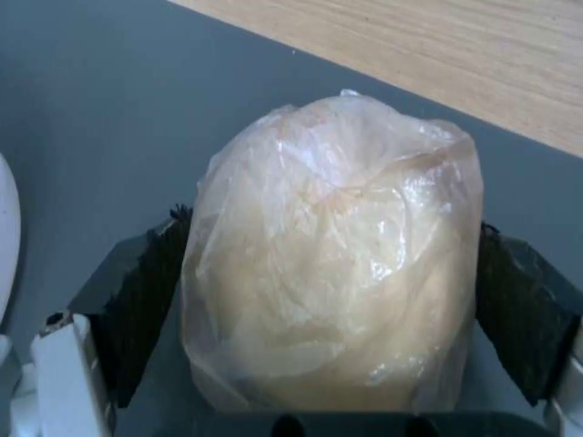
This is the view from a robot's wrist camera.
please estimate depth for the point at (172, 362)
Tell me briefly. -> I'd estimate 105 millimetres.
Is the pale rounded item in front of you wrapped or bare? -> It is wrapped in thin, see-through plastic.
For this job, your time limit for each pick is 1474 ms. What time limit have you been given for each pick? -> The time limit for each pick is 1474 ms.
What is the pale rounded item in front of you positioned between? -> Your two dark gripper fingers
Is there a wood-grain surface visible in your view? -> Yes, a light wood-grain surface is visible in the top right.
